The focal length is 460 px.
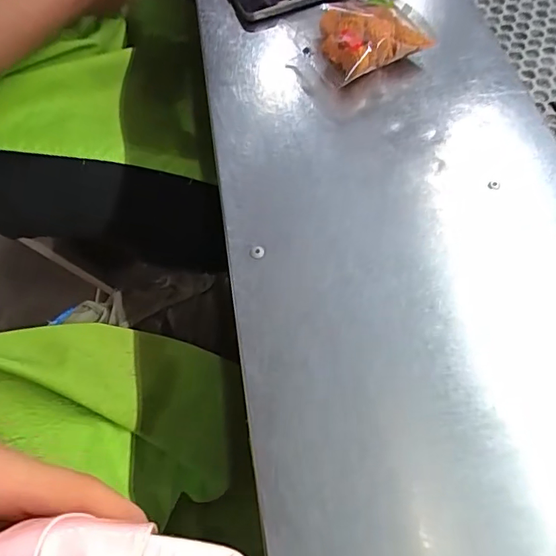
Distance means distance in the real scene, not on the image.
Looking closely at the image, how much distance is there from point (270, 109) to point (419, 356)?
8.93 inches

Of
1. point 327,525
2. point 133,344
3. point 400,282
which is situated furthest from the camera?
point 133,344

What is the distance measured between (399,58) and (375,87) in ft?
0.105

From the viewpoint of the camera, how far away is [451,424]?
0.249 m

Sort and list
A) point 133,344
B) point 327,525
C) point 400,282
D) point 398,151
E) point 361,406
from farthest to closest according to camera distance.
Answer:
1. point 133,344
2. point 398,151
3. point 400,282
4. point 361,406
5. point 327,525

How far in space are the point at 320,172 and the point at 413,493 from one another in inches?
8.38

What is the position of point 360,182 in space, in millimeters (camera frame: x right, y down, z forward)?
(59, -68, 329)

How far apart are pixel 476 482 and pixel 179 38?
26.00 inches

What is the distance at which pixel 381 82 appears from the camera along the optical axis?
1.238 ft

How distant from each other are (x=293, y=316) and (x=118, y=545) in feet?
0.487

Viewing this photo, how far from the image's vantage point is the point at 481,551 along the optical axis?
0.224 metres

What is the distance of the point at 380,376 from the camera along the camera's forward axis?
0.263m

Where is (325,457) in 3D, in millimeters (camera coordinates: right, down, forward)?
(25, 94, 245)

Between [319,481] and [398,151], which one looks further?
[398,151]

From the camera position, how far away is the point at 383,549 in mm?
227

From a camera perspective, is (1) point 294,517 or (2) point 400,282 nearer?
(1) point 294,517

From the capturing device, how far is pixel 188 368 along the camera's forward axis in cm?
43.9

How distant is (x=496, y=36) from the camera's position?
0.415 meters

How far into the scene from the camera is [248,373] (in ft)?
0.872

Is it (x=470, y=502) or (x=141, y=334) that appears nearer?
(x=470, y=502)

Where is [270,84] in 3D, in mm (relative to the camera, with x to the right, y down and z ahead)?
(-6, -161, 380)

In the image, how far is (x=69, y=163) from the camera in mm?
534

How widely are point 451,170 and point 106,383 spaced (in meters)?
0.317
